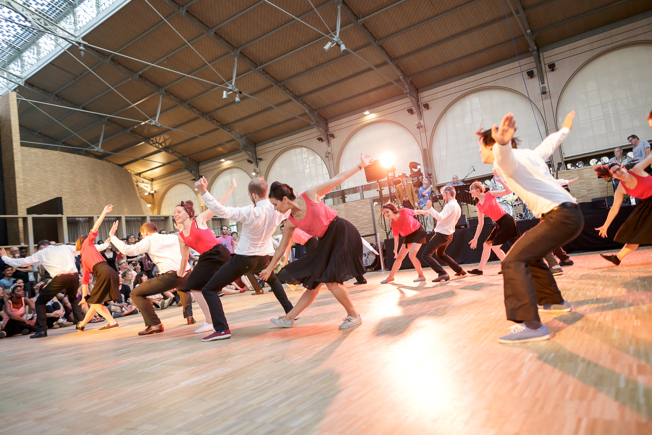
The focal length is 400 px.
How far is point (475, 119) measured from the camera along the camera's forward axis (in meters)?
15.1

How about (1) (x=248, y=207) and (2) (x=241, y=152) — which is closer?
(1) (x=248, y=207)

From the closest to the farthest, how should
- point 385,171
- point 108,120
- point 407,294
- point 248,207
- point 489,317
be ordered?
point 489,317, point 248,207, point 407,294, point 385,171, point 108,120

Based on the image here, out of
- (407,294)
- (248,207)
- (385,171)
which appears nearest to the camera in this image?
(248,207)

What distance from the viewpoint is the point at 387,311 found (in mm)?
3945

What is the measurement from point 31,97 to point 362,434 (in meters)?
21.6

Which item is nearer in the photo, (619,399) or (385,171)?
(619,399)

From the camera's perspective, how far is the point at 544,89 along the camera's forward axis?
1363cm

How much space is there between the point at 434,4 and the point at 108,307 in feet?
40.2

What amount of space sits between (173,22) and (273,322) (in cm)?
1284

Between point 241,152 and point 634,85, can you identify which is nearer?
point 634,85

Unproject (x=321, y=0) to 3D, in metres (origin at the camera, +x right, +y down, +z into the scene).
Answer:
(-0.15, -6.66, 12.30)

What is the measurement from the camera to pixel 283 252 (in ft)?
11.0

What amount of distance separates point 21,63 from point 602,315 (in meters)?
20.9

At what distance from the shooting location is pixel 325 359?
245cm

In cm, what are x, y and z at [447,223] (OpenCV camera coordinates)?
(188, 10, 616)

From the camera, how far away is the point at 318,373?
215 centimetres

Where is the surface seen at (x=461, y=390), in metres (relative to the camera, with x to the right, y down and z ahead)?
(0.56, 0.72, 1.67)

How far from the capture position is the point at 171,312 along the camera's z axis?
25.2ft

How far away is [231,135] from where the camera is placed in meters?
19.3

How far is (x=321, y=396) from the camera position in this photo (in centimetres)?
181

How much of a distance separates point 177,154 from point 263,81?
8.27 meters

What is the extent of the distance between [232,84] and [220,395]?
520 inches
